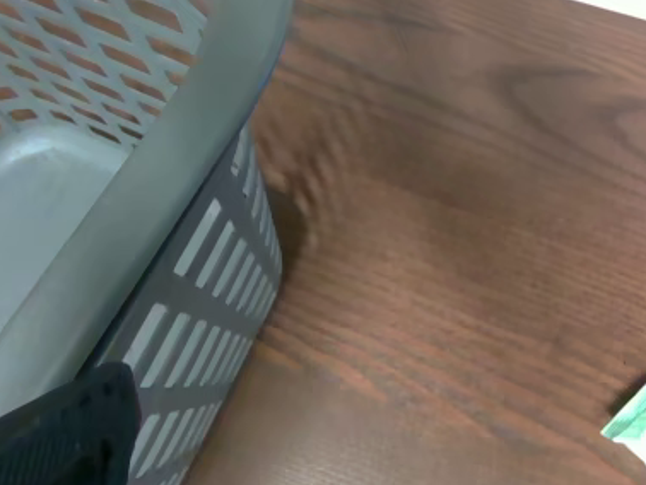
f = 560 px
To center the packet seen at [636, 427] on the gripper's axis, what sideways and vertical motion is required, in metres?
right by 0.147 metres and down by 0.203 metres
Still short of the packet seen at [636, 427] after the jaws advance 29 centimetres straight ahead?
no
